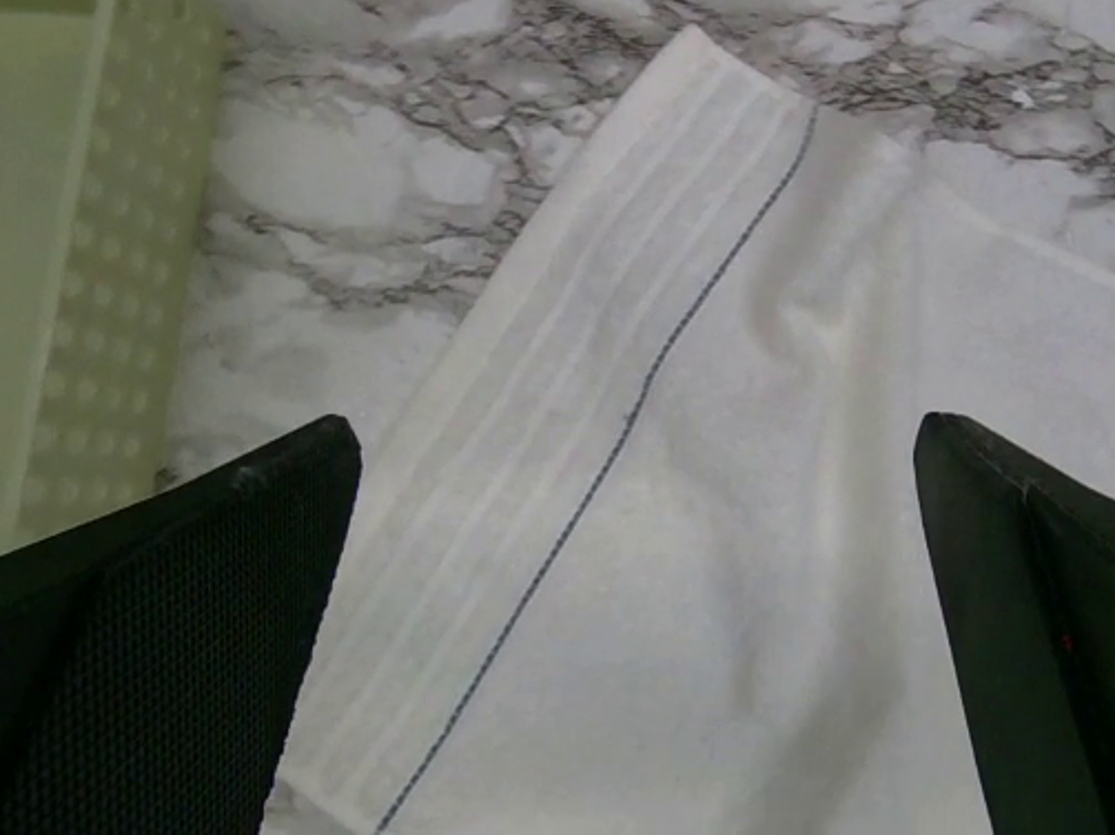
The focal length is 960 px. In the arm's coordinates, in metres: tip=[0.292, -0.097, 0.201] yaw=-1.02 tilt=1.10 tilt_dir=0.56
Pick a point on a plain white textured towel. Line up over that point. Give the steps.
Plain white textured towel: at (630, 652)
Going straight down, the gripper lands at: (661, 490)
Offset right in the picture: about -0.011 m
Offset up in the picture: about -0.053 m
Picture right, in the arm's axes = (cos(yaw), sin(yaw)) = (cos(-1.02), sin(-1.02)) = (0.523, -0.852)
Picture up, in the arm's axes = (-sin(yaw), cos(yaw)) = (0.852, 0.523)
Move = offset right * picture right + offset up * picture up = -0.011 * (0.523, -0.852) + (-0.053) * (0.852, 0.523) = (-0.051, -0.018) m
Goal = tip + move = (0.292, -0.097) + (-0.051, -0.018) = (0.241, -0.115) m
Length of the move = sqrt((-0.051)^2 + (-0.018)^2) = 0.054 m
Lined up before moving (within 0.02 m)? 0.054 >= 0.02, so no
